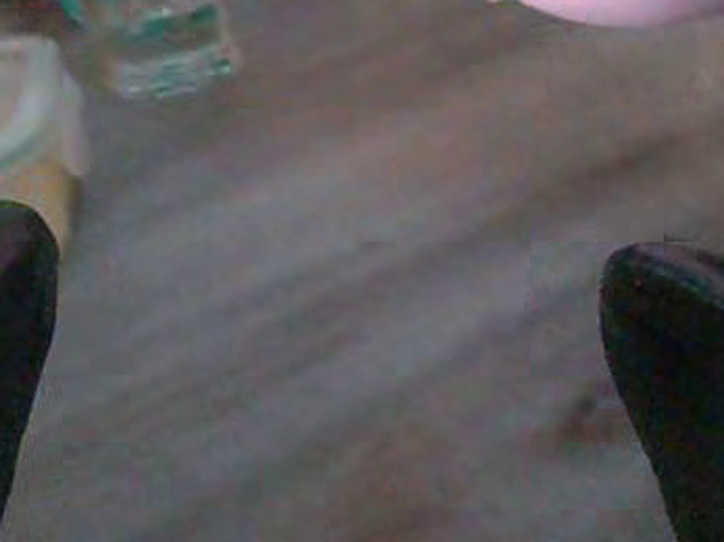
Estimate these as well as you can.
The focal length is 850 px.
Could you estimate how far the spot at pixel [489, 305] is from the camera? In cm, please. ~19.3 cm
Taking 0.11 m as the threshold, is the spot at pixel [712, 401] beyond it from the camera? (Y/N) N
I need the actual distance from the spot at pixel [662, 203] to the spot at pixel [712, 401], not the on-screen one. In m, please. ~0.140 m
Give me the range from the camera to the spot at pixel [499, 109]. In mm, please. ~265 mm
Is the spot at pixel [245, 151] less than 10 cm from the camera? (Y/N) N
